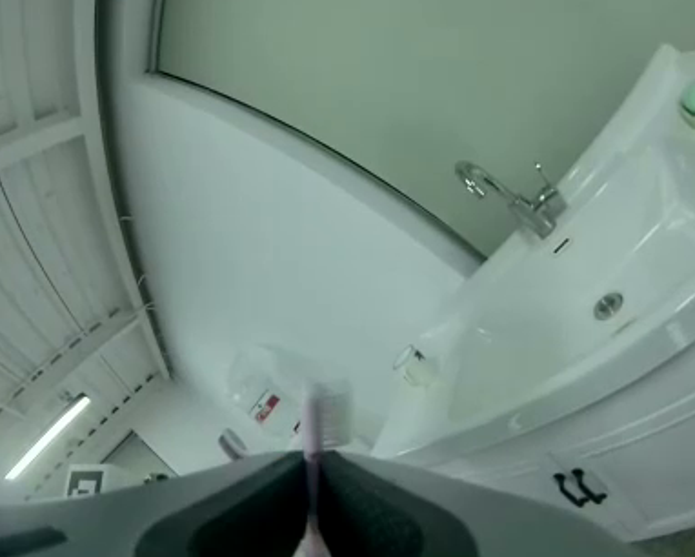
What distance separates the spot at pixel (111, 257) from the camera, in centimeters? Approx. 178.3 cm.
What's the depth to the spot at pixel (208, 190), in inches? Approx. 43.3 in.
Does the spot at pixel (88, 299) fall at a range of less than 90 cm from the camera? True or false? False.
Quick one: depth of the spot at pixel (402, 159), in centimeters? Approx. 84.9 cm.
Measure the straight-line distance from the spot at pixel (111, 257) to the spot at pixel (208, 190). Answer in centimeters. Approx. 148.8 cm.
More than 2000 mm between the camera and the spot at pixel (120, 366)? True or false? True.
